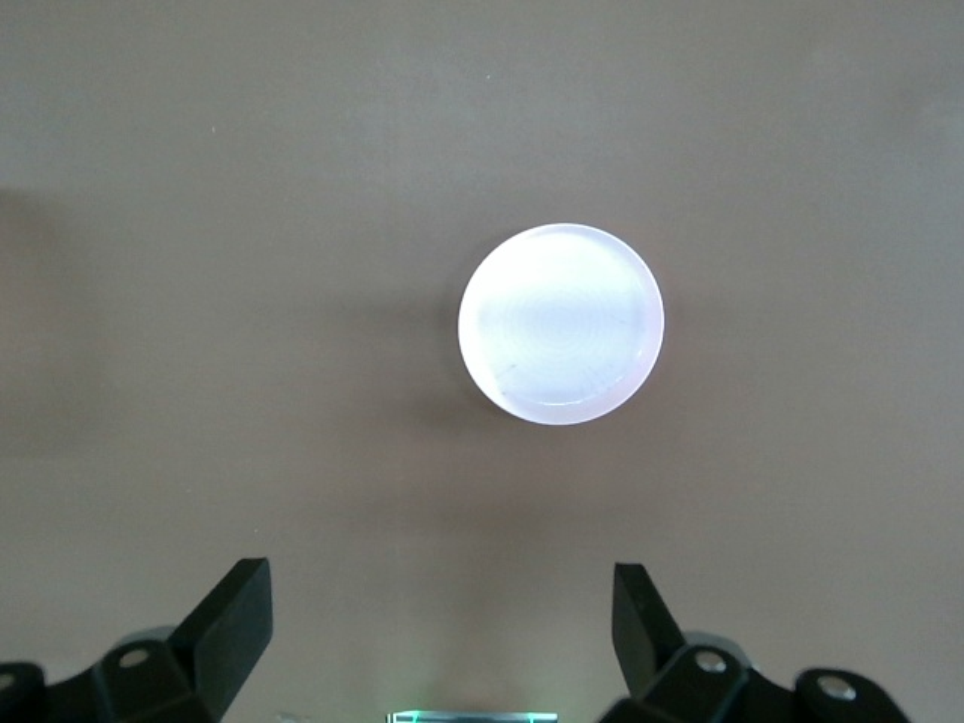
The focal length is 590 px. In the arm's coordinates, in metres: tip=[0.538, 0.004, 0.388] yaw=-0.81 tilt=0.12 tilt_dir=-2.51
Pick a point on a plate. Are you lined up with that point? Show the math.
Plate: at (561, 312)
Where the gripper would land: (475, 330)
Offset right in the picture ≈ 0.079 m
Offset up in the picture ≈ 0.015 m
Picture right, in the arm's axes = (cos(yaw), sin(yaw)) = (cos(-0.81), sin(-0.81)) = (0.689, -0.724)
Picture up, in the arm's axes = (-sin(yaw), cos(yaw)) = (0.724, 0.689)
Move = offset right × picture right + offset up × picture up = 0.079 × (0.689, -0.724) + 0.015 × (0.724, 0.689) = (0.065, -0.047) m
New position = tip + move = (0.538, 0.004) + (0.065, -0.047) = (0.603, -0.043) m
Distance to move = √(0.065² + (-0.047)²) = 0.080 m
Lined up (within 0.02 m)? 0.080 ≥ 0.02, so no
